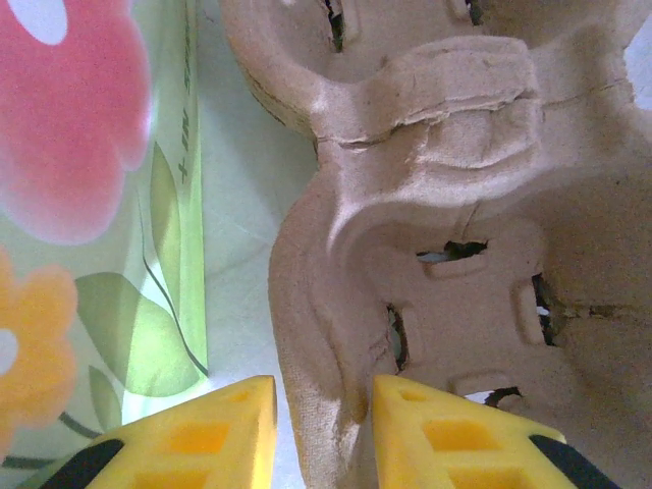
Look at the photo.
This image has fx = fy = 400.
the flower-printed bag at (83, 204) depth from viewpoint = 71 mm.
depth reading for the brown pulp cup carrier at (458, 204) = 91 mm.
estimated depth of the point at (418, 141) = 86 mm.
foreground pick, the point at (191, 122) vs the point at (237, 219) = The point at (191, 122).
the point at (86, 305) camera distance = 72 mm.
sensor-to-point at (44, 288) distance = 61 mm.
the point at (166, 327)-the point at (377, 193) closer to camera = The point at (377, 193).
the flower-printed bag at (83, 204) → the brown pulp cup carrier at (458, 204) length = 77 mm.
